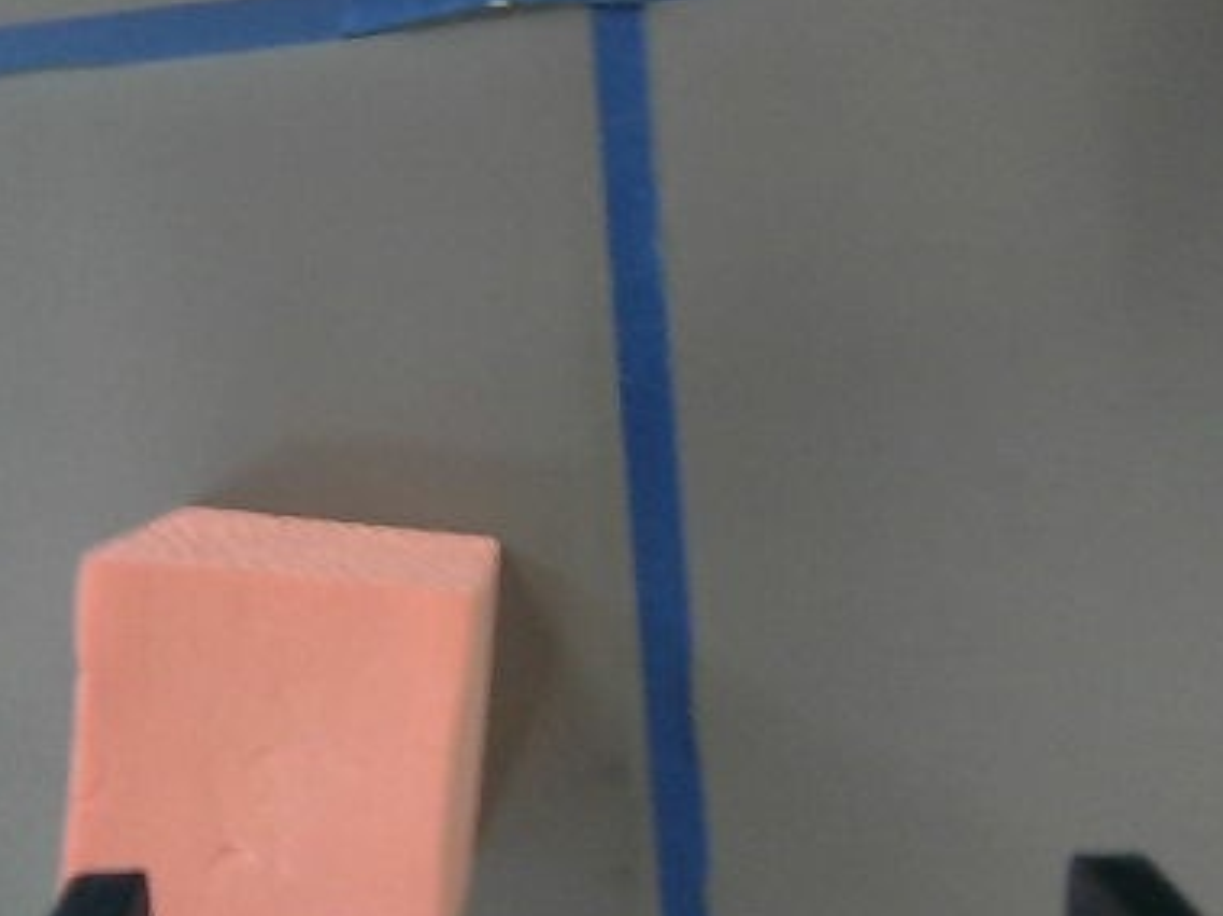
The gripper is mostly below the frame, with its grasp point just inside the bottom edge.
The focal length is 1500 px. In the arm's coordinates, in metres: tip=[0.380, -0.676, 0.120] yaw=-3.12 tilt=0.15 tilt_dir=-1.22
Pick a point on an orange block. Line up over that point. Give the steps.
Orange block: at (282, 672)
Where the gripper would land: (591, 700)
Offset right in the picture ≈ -0.046 m
Offset up in the picture ≈ 0.016 m
Picture right, in the arm's axes = (cos(yaw), sin(yaw)) = (cos(-3.12), sin(-3.12)) = (-1.000, -0.022)
Picture up, in the arm's axes = (-sin(yaw), cos(yaw)) = (0.022, -1.000)
Move = offset right × picture right + offset up × picture up = -0.046 × (-1.000, -0.022) + 0.016 × (0.022, -1.000) = (0.046, -0.015) m
Target = tip + move = (0.380, -0.676) + (0.046, -0.015) = (0.426, -0.691) m
Distance to move = √(0.046² + (-0.015)²) = 0.048 m
Lined up to begin with (within 0.02 m)? 0.048 ≥ 0.02, so no
